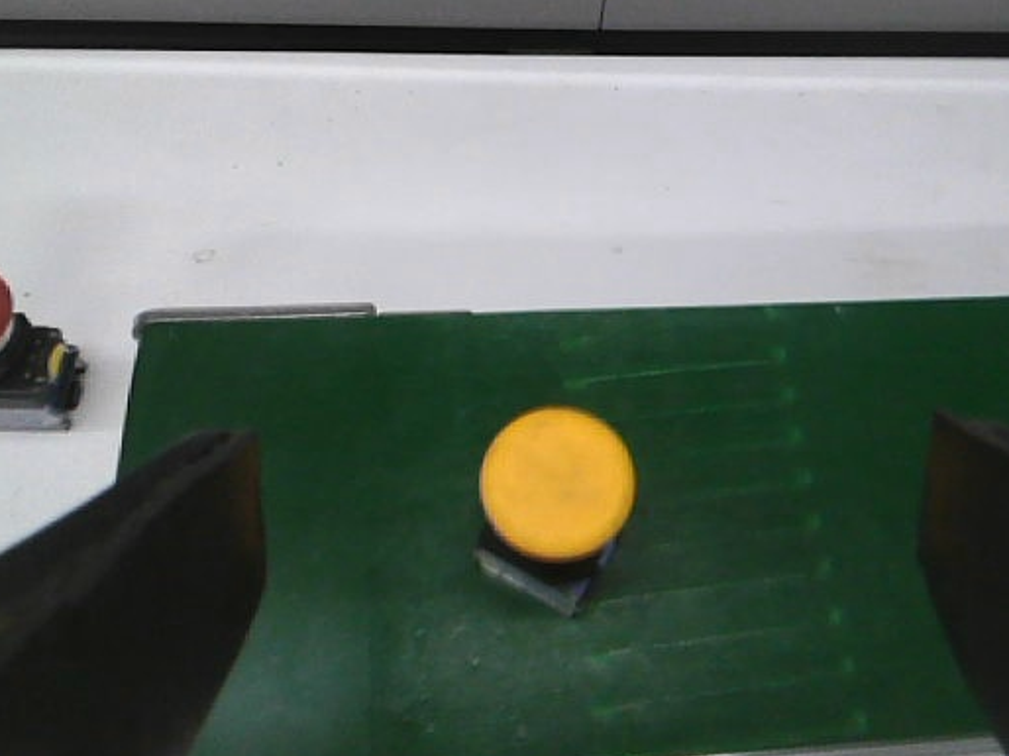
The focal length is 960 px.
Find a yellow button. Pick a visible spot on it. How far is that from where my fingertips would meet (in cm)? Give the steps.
Where the fingertips would meet: at (589, 545), depth ≈ 11.6 cm
Yellow button: at (558, 468), depth ≈ 26.0 cm
Forward = object depth − fingertip depth = 26.0 − 11.6 = 14.4 cm
Right of the fingertips ≈ -0.9 cm
Down from the fingertips ≈ 2.0 cm
Straight-line distance = √(forward² + right² + down²) = √(14.4² + (-0.9)² + 2.0²) = 14.6 cm
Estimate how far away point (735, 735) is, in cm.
28.2
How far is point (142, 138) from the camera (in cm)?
44.1
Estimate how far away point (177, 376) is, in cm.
31.9
